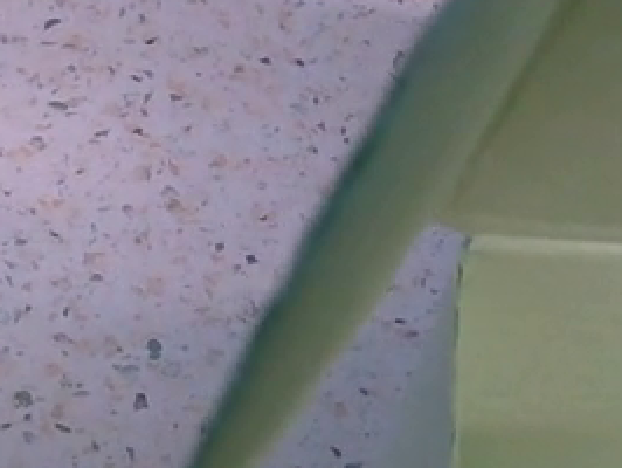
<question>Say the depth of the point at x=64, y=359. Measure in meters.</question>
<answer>about 0.191 m</answer>
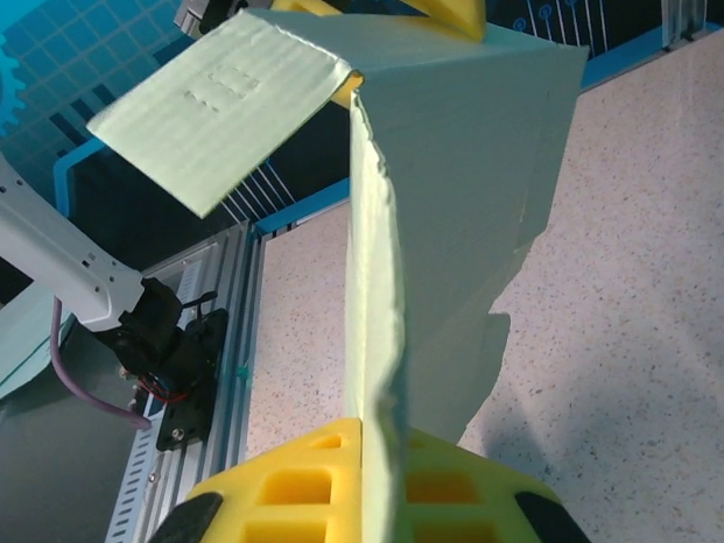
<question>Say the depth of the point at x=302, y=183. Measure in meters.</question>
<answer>about 0.779 m</answer>
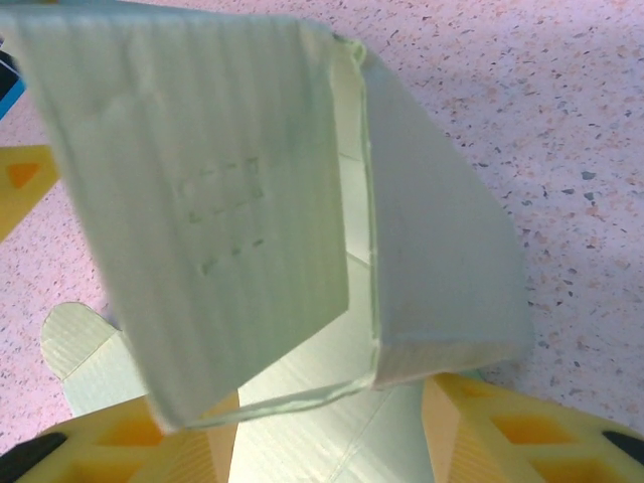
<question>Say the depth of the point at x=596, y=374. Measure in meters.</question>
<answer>about 0.117 m</answer>
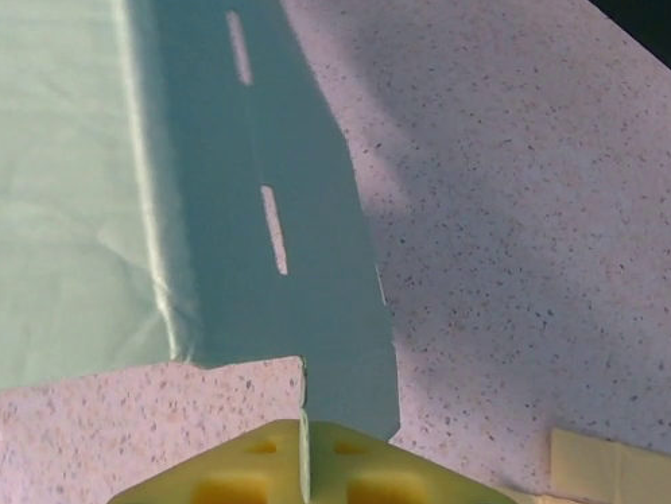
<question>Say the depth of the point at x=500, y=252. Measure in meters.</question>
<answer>about 0.380 m</answer>
